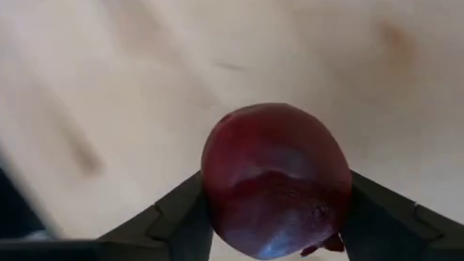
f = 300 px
### Does the dark red round toy fruit @ (276,179) measure less than 7 centimeters from side to side? Write 1 for yes and 0 for no.
1

### Can you tell how far the dark red round toy fruit @ (276,179) is from the camera? Tell me briefly.
Somewhere near 7.9 centimeters.

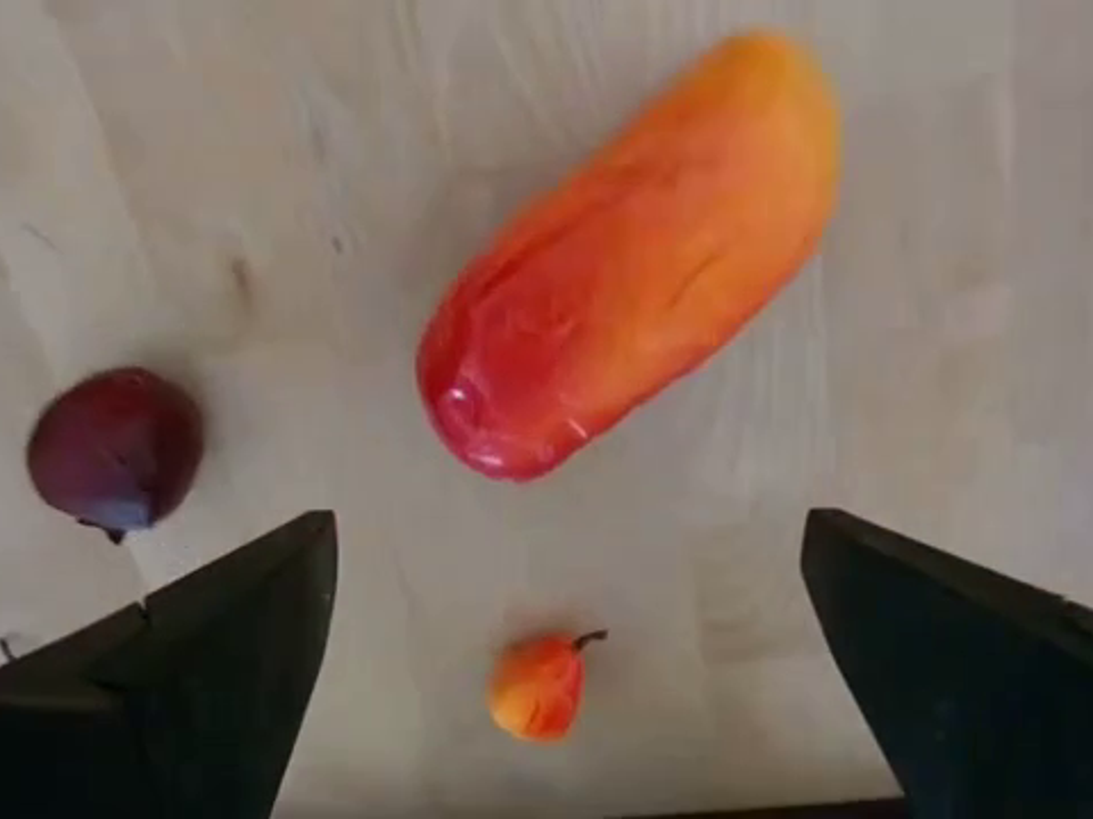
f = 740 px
### Does the tiny orange ball @ (533,685) measure less than 7 centimeters from side to side? Write 1 for yes and 0 for no.
1

### Can you tell how far the dark red round @ (114,447) is from the camera? Tell me briefly.
Somewhere near 20.4 centimeters.

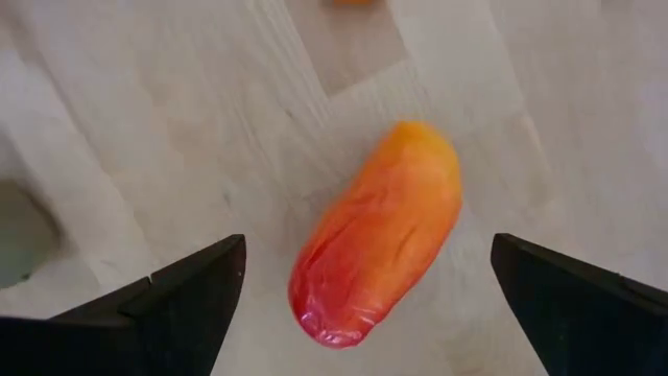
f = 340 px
### Does the long red-orange fruit @ (379,232) measure less than 10 centimeters from side to side? Write 1 for yes and 0 for no.
1

### Can you tell how far the long red-orange fruit @ (379,232) is from the camera? Tell me briefly.
Somewhere near 14.5 centimeters.

